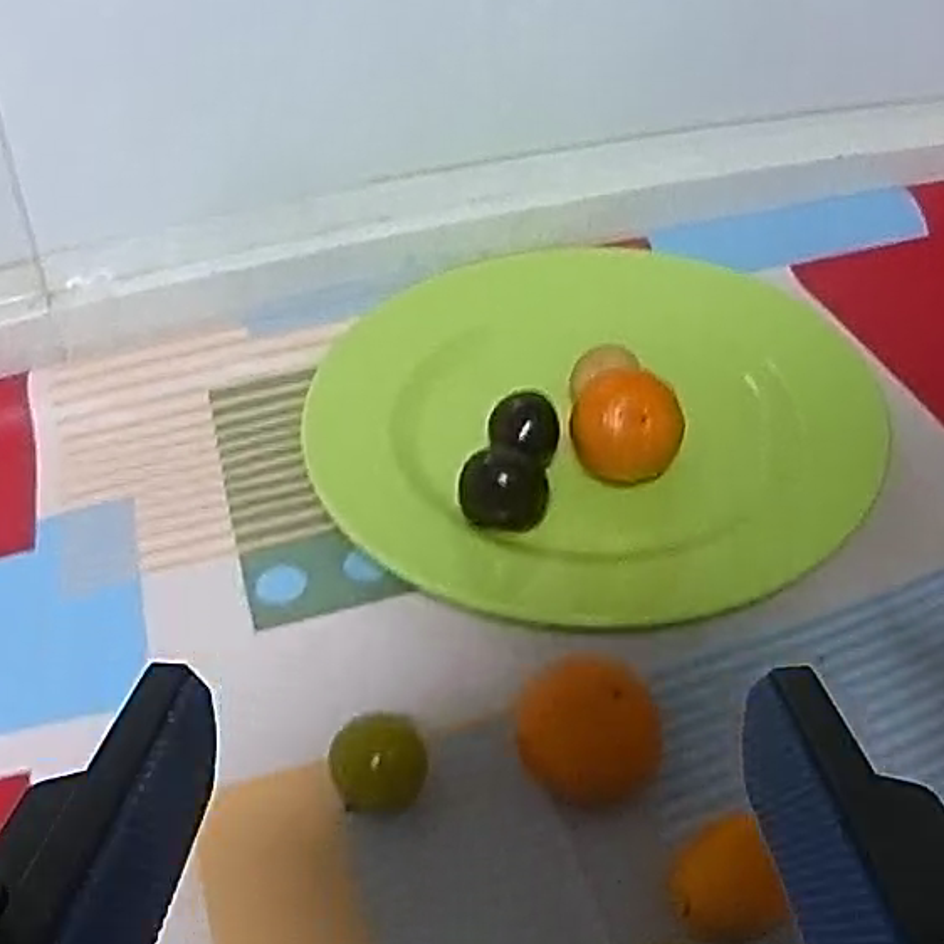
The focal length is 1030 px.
Operator: Direction in the image for moving the orange fruit at (x=588, y=716) to the green plate at (x=775, y=472)? Answer up or down.
Robot: Up.
Operator: With an aperture of 89mm, is the gripper wide enough for the orange fruit at (x=588, y=716)?
Robot: Yep.
Operator: Going by the photo, to move the green plate at (x=775, y=472) to where the orange fruit at (x=588, y=716) is, would you go right or left?
Robot: Left.
